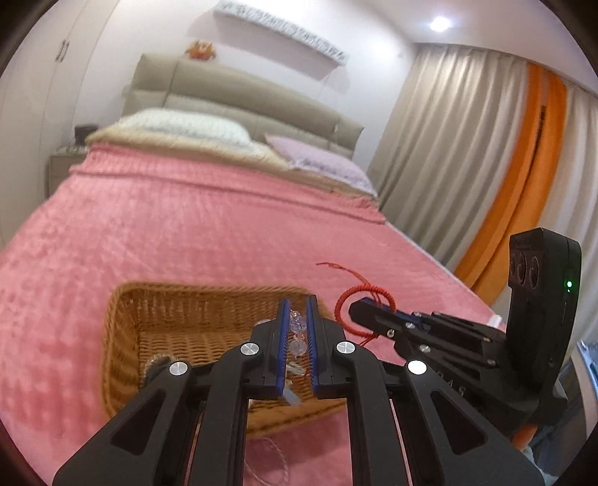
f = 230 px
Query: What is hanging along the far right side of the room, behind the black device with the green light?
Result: Curtains
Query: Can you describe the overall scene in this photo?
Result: This is a bedroom seen from behind a black gripper, with a large bed made up in pink and pillows lying near the headboard. A woven container holding a few small items sits on the bed. Tall curtains in pale and orange tones hang on the right, and white cupboard doors stand on the left.
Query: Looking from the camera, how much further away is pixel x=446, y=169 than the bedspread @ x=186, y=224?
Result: 1044 mm
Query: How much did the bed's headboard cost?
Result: I can't tell the headboard's price from a photo.
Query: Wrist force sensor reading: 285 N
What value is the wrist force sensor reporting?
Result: The wrist force sensor is reporting 285 N.
